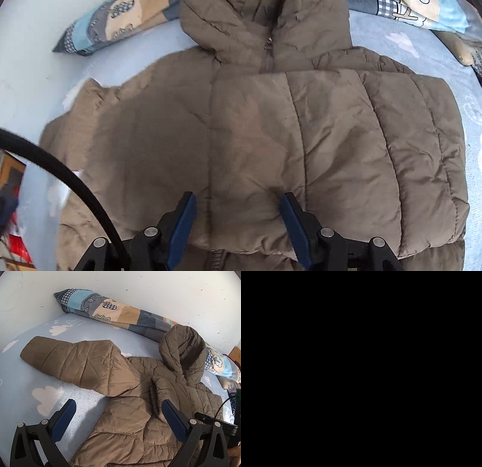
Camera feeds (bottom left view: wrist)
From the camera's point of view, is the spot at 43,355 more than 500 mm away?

No

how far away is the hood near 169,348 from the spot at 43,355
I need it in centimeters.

Approximately 48.5 cm

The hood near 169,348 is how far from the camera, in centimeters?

Approximately 39.1 cm

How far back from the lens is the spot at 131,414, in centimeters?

Approximately 19.6 cm

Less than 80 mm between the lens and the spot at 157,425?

No

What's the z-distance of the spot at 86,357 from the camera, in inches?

Approximately 10.9 in

